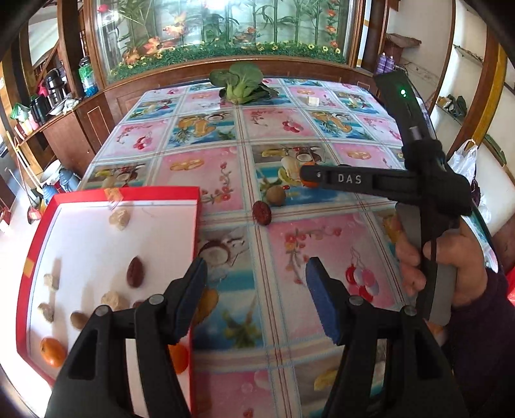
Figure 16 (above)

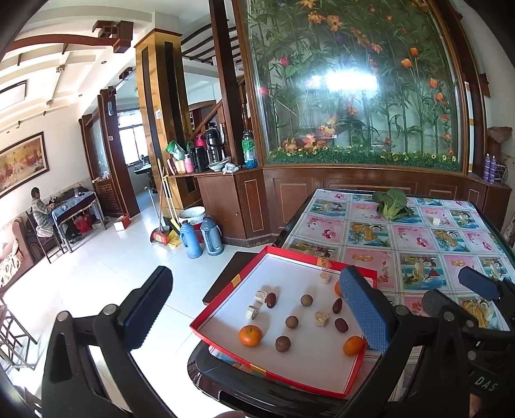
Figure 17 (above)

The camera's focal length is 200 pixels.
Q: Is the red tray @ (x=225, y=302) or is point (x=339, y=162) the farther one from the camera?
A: point (x=339, y=162)
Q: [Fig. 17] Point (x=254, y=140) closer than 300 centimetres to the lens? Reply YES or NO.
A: YES
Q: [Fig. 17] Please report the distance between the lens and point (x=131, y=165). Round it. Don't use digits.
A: three hundred ninety-six centimetres
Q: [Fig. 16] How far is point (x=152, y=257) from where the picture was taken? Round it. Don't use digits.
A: eighteen centimetres
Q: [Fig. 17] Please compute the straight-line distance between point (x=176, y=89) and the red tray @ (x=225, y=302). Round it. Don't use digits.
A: two hundred twenty-eight centimetres
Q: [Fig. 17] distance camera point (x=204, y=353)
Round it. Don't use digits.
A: twenty-five centimetres
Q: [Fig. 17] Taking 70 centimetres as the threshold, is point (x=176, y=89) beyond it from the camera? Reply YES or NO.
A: YES
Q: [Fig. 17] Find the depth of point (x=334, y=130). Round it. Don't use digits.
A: one hundred thirty-one centimetres
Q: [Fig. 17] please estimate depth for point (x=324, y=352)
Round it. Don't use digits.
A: twenty-three centimetres
